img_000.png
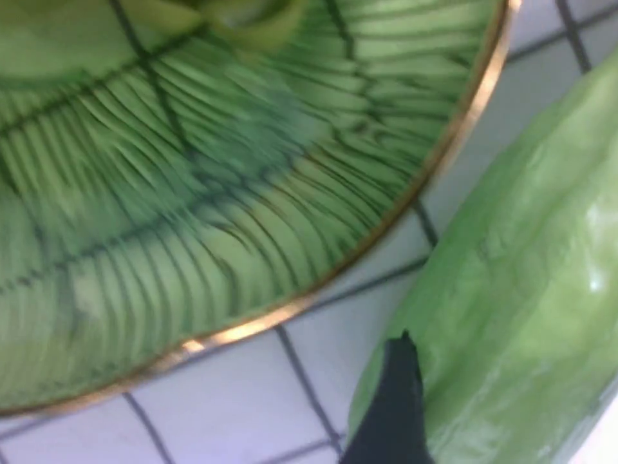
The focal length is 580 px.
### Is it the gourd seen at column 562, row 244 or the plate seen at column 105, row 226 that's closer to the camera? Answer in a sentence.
The gourd is closer to the camera.

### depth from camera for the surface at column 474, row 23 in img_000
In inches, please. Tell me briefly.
About 4.3 in.

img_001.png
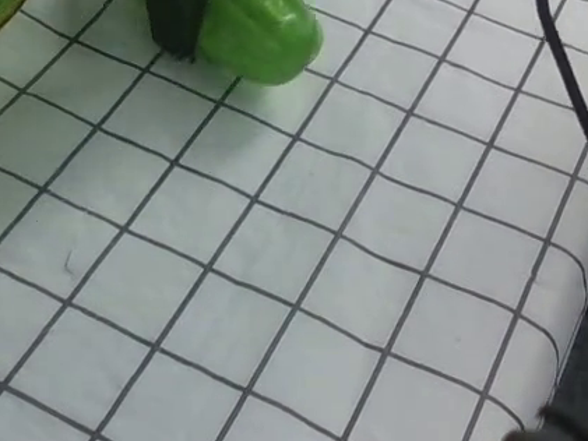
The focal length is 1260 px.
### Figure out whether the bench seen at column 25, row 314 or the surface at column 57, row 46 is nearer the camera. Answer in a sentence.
The closer one is the bench seen at column 25, row 314.

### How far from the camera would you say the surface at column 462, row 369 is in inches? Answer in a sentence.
It's 20.6 in away.

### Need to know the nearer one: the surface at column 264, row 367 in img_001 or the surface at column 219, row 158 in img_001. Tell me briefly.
The surface at column 264, row 367 in img_001, it seems.

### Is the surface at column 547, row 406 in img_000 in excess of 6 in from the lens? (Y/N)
N

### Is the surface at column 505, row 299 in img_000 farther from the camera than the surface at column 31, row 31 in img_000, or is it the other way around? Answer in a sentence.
The farther one is the surface at column 31, row 31 in img_000.

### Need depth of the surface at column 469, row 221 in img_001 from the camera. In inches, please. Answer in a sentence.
It's roughly 23.0 in from the lens.

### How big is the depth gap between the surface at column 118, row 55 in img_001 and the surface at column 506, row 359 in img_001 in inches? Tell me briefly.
Something like 3.3 in.

